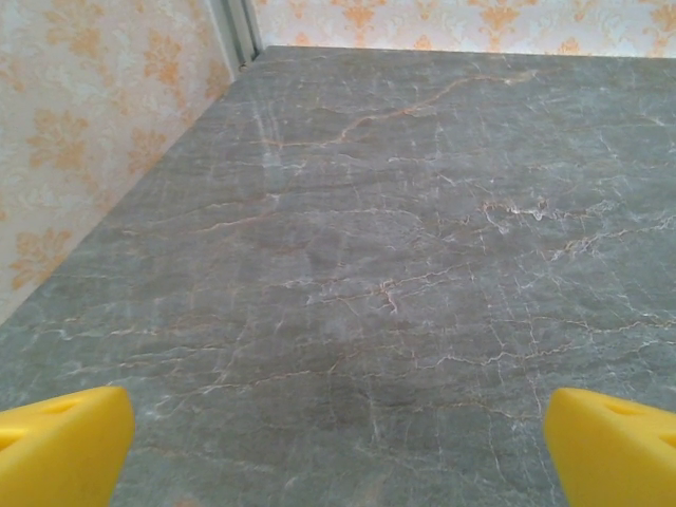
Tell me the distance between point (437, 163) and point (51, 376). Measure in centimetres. 27.8 centimetres
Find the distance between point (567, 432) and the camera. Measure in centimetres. 8.6 centimetres
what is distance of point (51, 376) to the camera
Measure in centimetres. 22.8 centimetres
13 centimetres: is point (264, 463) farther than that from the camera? Yes
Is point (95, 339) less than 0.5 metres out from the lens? Yes
